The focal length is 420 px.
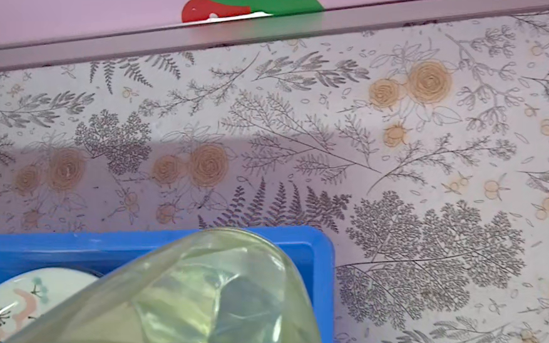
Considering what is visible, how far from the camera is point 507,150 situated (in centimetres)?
33.8

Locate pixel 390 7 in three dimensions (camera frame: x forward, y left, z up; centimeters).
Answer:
(41.7, -11.7, 15.0)

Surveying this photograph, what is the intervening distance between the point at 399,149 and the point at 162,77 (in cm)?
24.5

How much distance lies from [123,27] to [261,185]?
0.786 ft

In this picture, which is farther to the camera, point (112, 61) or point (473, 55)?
point (112, 61)

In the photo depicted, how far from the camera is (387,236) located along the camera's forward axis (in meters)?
0.35

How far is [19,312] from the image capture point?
380 millimetres

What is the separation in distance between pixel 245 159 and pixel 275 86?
7.3 centimetres

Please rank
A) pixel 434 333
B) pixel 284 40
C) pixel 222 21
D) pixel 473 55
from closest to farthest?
pixel 434 333, pixel 473 55, pixel 284 40, pixel 222 21

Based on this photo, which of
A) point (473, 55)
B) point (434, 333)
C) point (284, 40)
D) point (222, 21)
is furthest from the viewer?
point (222, 21)

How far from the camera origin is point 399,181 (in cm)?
35.7

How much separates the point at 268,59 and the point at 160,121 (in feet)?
0.39

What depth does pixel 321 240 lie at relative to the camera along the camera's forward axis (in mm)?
263

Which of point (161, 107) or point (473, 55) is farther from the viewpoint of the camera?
point (161, 107)

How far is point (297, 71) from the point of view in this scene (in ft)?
1.35

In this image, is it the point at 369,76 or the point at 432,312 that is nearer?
the point at 432,312

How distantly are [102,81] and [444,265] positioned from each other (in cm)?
37.6

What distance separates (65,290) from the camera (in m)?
0.37

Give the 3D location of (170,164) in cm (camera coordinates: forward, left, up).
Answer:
(42.3, 9.5, 0.5)

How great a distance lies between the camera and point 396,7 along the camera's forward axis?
415mm

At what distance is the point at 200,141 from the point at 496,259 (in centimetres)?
28.4

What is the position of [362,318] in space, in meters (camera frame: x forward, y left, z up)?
(0.335, -0.074, -0.114)

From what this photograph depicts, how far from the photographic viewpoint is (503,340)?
300 mm
